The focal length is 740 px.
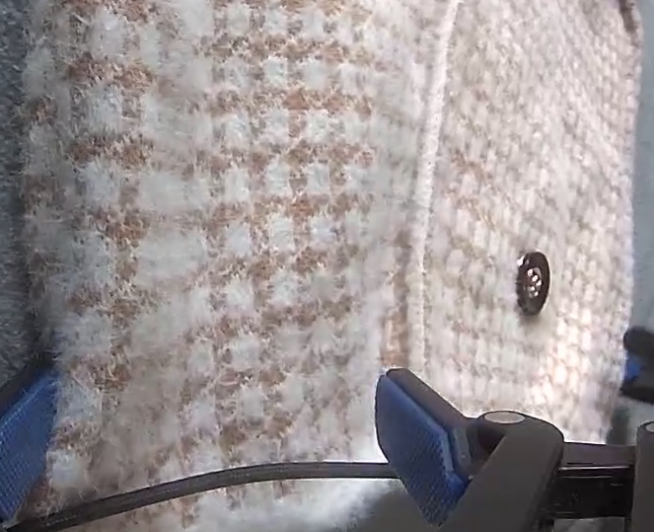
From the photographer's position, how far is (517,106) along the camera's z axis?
0.985ft

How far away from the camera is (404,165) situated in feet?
0.749

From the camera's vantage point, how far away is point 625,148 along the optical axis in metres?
0.449

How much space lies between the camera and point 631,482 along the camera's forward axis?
0.094m

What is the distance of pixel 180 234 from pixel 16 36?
54 millimetres

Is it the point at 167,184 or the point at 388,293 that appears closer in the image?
the point at 167,184

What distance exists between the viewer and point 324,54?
0.192 m

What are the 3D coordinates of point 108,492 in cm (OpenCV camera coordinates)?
(-4.3, 4.7, 14.1)

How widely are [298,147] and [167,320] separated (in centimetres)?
5.9

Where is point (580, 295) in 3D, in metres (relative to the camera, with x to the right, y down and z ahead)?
(0.132, 0.017, 0.368)

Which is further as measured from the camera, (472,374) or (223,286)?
(472,374)

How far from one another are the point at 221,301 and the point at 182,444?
3.4 centimetres

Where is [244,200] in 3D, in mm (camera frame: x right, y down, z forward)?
(-19, -15, 171)

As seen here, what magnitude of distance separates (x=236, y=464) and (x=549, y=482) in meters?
0.094

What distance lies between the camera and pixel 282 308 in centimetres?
18.4

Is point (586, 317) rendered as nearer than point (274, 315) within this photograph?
No

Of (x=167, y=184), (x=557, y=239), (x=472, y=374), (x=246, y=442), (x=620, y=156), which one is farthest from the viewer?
(x=620, y=156)

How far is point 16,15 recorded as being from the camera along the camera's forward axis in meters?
0.131

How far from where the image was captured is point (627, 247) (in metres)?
0.434

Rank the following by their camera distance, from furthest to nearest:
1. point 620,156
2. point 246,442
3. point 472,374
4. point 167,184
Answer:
1. point 620,156
2. point 472,374
3. point 246,442
4. point 167,184

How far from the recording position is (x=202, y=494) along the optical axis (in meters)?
0.162

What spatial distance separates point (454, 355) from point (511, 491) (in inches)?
6.57

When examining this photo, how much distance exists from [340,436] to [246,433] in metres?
0.038
